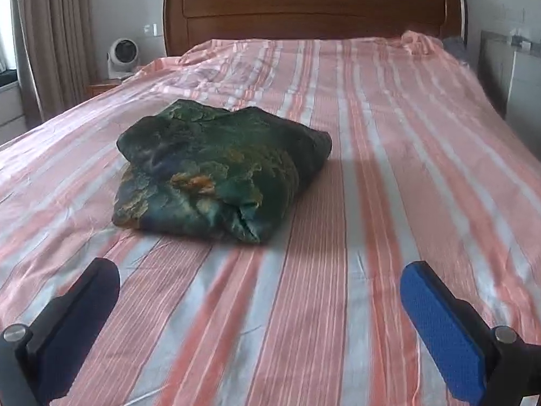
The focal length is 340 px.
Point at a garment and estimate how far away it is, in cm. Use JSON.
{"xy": [206, 170], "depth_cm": 42.4}
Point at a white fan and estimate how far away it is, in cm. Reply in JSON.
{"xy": [123, 58], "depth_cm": 201.3}
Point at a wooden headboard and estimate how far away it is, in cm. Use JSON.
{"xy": [294, 0], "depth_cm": 163.2}
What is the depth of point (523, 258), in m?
0.342
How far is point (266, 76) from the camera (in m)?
1.366
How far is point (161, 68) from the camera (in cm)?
183.3
